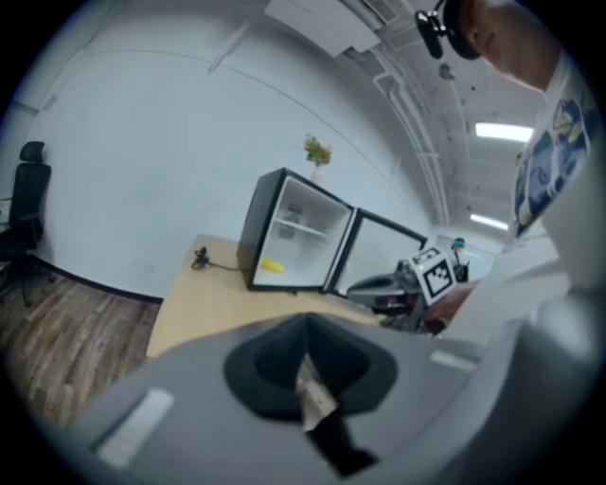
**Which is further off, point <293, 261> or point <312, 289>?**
Point <293, 261>

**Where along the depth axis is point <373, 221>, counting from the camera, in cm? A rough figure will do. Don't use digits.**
Sixty-four centimetres

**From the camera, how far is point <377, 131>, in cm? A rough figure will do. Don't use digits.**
One hundred fifty-six centimetres

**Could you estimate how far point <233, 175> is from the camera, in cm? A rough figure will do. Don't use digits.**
Ninety-seven centimetres

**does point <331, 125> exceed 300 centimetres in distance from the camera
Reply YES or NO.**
NO

